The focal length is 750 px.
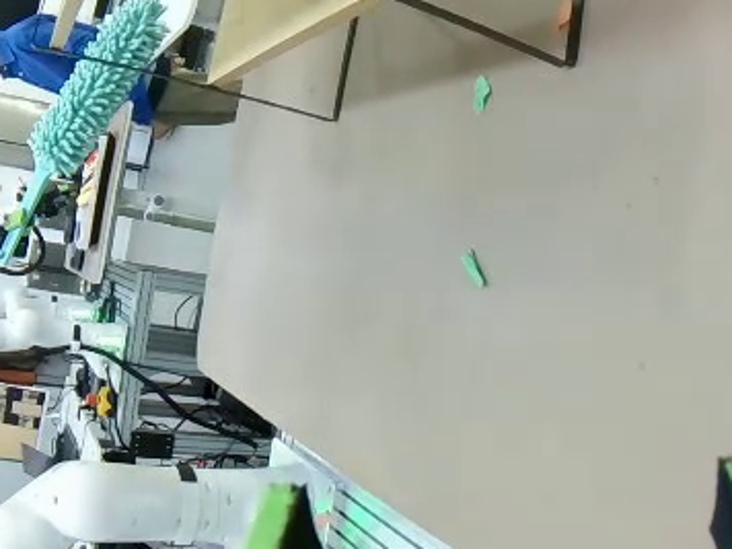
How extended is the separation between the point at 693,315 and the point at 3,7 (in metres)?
5.121

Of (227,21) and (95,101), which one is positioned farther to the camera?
(95,101)

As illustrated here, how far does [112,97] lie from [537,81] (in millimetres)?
586

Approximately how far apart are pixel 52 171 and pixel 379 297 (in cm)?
48.3

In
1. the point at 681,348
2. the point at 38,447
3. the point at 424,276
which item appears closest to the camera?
the point at 681,348

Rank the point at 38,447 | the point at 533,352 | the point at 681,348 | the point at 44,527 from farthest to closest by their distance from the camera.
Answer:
1. the point at 38,447
2. the point at 44,527
3. the point at 533,352
4. the point at 681,348

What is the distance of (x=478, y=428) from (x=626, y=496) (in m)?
0.155

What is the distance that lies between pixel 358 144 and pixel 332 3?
0.298 meters

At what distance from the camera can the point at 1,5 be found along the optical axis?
14.441 ft

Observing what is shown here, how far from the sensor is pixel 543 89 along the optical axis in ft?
1.776

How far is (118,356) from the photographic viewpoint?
2244mm

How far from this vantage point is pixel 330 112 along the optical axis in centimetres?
86.4

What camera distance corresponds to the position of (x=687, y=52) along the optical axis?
1.386 feet

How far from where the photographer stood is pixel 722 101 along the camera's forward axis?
396 millimetres

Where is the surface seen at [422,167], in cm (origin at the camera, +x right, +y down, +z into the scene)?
(5.1, -9.7, 67.3)

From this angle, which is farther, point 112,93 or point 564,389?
point 112,93

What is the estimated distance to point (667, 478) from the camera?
39.9cm

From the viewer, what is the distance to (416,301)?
0.654 m

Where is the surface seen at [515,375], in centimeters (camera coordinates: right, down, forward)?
(10.7, 7.3, 53.0)

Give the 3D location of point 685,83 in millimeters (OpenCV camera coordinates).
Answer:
(196, -119, 423)

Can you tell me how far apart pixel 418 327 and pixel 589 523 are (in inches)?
9.91

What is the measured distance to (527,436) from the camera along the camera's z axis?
51.0 centimetres

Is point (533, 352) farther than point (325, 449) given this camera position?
No
